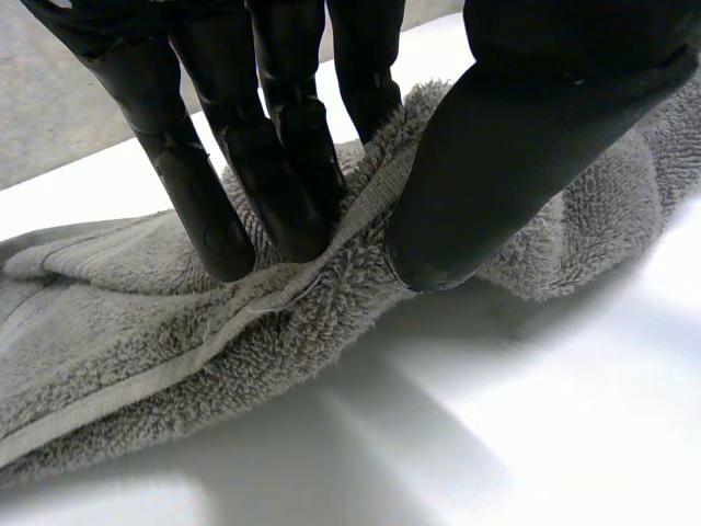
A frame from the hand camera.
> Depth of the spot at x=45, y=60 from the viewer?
0.575 m.
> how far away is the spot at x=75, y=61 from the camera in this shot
0.594 m.
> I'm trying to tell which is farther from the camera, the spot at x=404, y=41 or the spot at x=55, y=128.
The spot at x=404, y=41.
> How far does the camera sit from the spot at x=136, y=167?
0.538 m.
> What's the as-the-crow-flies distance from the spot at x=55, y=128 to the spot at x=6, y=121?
0.054 m.
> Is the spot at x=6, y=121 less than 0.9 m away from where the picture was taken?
Yes.
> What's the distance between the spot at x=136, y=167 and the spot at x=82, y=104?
0.180 m.
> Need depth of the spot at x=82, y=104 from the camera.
0.617 m.
